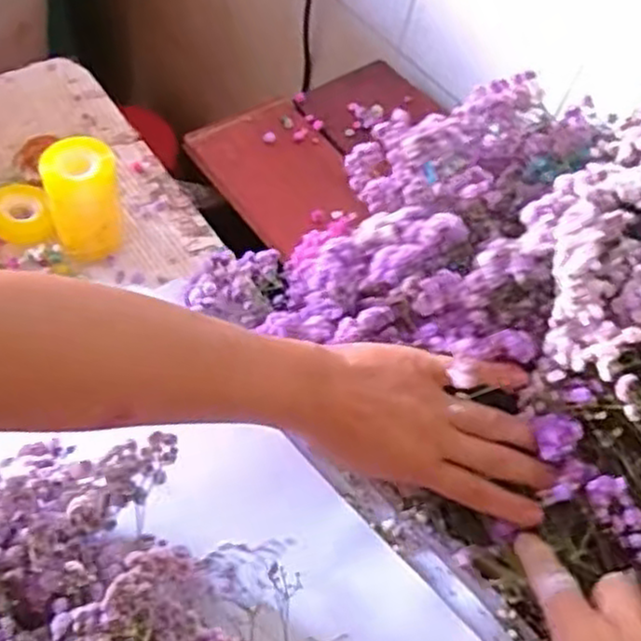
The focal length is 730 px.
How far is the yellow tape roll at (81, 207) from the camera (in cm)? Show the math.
Endpoints: (70, 136), (101, 260)
Actual size ≈ 10.7 cm
Size in pixels = sqrt((101 - 70)^2 + (260 - 136)^2) = 128 px
Depth = focal length * actual size / size in pixels = 730 * 10.7 / 128 = 61.0 cm
